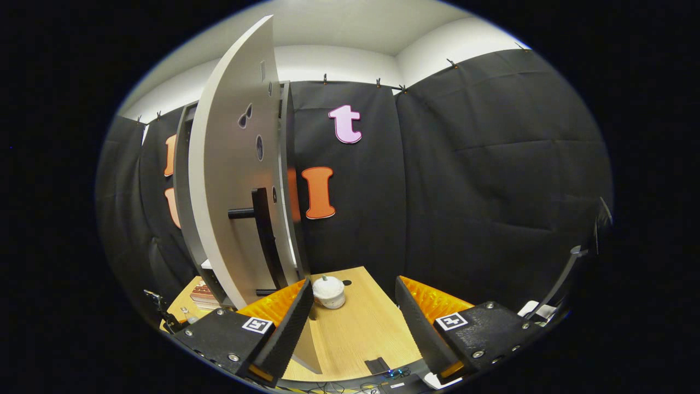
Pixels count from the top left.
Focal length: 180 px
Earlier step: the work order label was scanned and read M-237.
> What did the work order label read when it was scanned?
The work order label read M-237.
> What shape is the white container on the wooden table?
It is rounded, like a small pot.
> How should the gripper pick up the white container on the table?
Gently, gripping both sides and keeping it upright.
> Estimate how far the small white lidded jar at pixel (328, 292) lies from the surface at (380, 121) in the physical scene. Roughly is fine.
roughly 112 centimeters
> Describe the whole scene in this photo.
A gripper with two orange-padded fingers points toward a wooden table with a small white container on it. A tall pale panel with a dark handle stands to the left. Black curtains hang behind, with large colourful letters on them.
> Compare the depth of the surface at (414, 210) and the small white lidded jar at pixel (328, 292); which is closer to the camera?
the small white lidded jar at pixel (328, 292)
